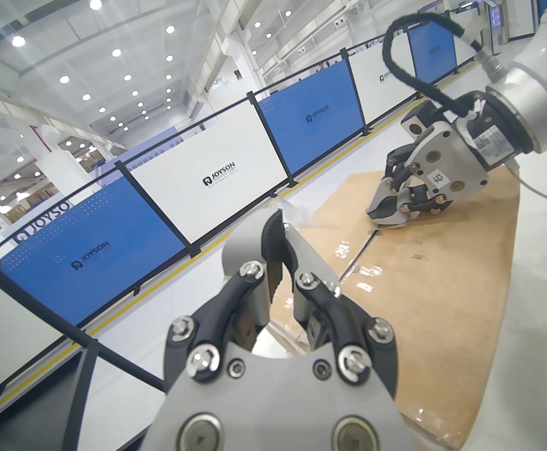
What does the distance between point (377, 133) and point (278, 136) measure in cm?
145.4

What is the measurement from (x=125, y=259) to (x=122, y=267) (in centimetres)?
8.9

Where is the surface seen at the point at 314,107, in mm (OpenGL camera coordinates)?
(440, 1480, -2536)

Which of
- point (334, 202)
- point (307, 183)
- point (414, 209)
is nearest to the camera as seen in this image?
point (414, 209)

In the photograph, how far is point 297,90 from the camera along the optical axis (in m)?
2.379

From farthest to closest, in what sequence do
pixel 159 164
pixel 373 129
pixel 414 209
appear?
pixel 373 129 > pixel 159 164 > pixel 414 209

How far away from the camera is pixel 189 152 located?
2053 millimetres

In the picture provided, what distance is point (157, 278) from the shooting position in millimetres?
2188

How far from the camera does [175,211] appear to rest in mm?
2135

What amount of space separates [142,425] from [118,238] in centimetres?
153.8

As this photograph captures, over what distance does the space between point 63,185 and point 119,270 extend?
218.82 inches

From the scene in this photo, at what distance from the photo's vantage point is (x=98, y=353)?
43.7 centimetres

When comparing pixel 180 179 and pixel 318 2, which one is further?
pixel 318 2

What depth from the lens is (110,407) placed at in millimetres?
1117

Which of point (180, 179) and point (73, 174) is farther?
point (73, 174)

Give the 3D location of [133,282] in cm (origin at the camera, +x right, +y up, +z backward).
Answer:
(-149.6, -58.9, -204.3)

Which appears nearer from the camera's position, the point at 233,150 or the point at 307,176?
the point at 233,150

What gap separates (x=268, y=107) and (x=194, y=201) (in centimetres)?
134.3

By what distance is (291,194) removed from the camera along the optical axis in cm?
246.7

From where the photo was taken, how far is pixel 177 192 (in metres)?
2.100

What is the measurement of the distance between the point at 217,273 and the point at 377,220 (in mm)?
1709

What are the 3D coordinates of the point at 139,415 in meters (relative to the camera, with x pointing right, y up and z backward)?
(-0.747, -1.018, -1.007)

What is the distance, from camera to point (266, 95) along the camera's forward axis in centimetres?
227.4
